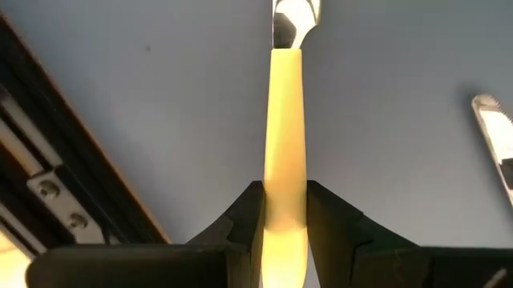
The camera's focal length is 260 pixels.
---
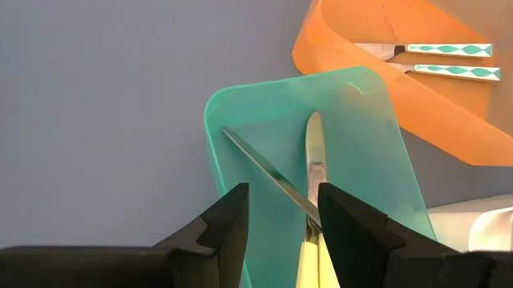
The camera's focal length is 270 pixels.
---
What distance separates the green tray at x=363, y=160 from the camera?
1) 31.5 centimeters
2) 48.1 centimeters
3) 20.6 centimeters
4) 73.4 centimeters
3) 20.6 centimeters
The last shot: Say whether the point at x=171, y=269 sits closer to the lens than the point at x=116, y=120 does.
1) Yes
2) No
1) Yes
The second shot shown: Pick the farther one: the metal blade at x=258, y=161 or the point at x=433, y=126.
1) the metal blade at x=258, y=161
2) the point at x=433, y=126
2) the point at x=433, y=126
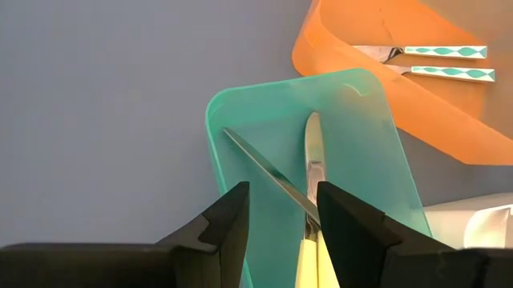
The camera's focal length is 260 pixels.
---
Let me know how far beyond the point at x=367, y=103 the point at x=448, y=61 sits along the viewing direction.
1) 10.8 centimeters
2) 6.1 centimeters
1) 10.8 centimeters
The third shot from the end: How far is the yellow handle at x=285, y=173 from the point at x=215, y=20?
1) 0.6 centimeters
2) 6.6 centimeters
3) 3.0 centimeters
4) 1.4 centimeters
2) 6.6 centimeters
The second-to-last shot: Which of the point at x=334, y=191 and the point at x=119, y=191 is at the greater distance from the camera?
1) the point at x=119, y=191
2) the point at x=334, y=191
1) the point at x=119, y=191
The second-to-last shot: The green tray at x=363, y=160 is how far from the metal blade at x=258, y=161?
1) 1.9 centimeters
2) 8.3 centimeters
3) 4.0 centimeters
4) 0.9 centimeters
2) 8.3 centimeters
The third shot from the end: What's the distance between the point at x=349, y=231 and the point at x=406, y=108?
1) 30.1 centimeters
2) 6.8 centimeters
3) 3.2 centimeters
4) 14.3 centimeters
2) 6.8 centimeters
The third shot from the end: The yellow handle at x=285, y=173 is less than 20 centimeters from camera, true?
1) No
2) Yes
2) Yes
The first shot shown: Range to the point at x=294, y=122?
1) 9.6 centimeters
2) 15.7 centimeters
1) 9.6 centimeters
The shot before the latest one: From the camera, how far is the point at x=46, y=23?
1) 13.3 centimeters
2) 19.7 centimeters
2) 19.7 centimeters
